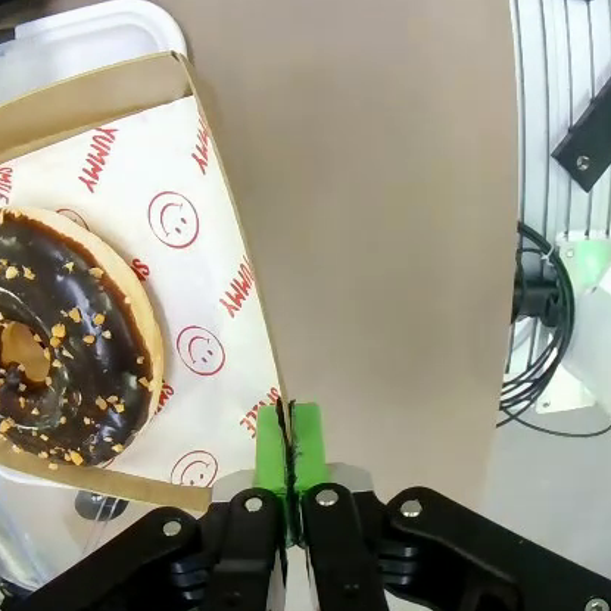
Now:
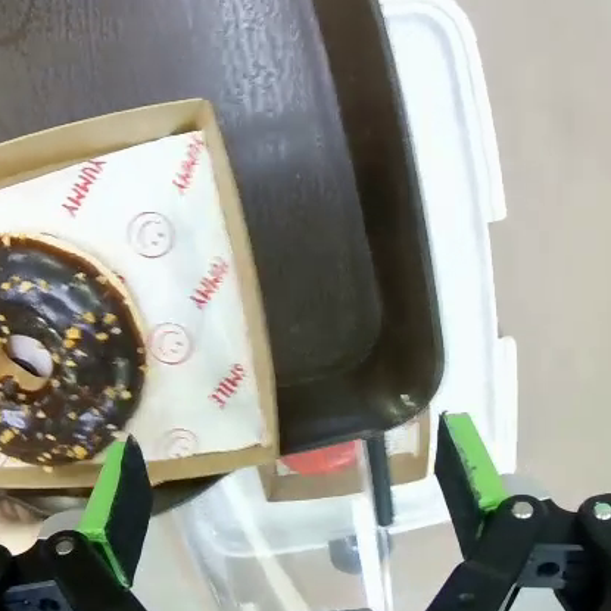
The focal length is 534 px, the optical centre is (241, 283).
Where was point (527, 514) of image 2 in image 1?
on the gripper
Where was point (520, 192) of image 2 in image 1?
[248, 202]
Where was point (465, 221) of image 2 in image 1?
hidden
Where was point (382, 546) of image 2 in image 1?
hidden
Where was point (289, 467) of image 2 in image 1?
hidden
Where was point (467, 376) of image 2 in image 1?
hidden
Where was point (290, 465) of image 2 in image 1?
hidden
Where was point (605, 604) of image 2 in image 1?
on the gripper
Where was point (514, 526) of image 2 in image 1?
on the gripper
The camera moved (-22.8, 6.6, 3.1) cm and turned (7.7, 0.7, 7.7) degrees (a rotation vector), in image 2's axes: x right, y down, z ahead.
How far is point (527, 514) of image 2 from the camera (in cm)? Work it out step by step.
Match in image 1: it moves with the camera, so can't triangulate
Estimated depth ≈ 9.1 cm
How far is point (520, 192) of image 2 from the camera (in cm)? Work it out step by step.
Match in image 1: (248, 202)
Lens distortion: too large to triangulate
Estimated depth ≈ 38.4 cm
